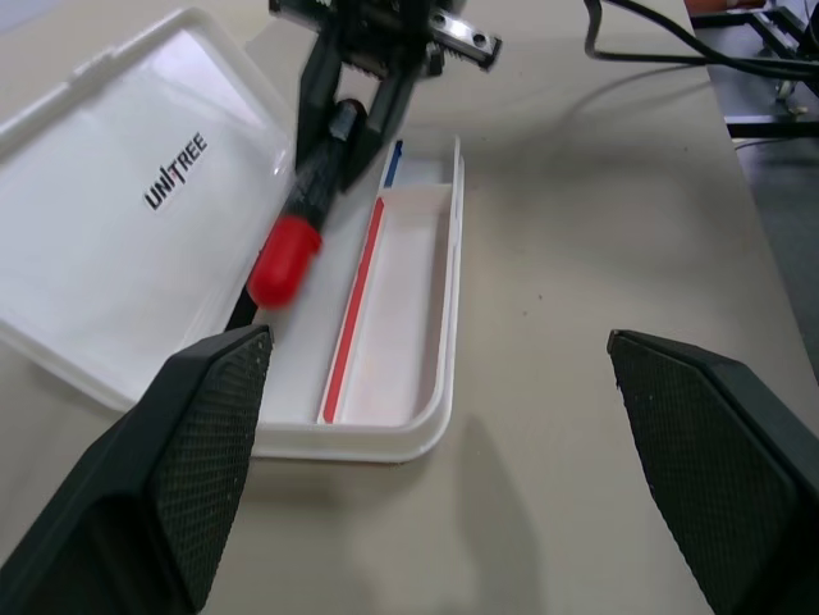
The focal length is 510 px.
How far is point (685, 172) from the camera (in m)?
0.25
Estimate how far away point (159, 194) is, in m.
0.20
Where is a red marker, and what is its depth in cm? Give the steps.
Location: (294, 240)
Opposite edges: (288, 194), (328, 213)
Size in the image = √((328 - 288)² + (213 - 194)²) = 44 px
Actual size ≈ 1.8 cm
Distance from the camera = focal length × actual size / size in the image = 510 × 1.8 / 44 = 20.9 cm
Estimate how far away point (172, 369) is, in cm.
7.4
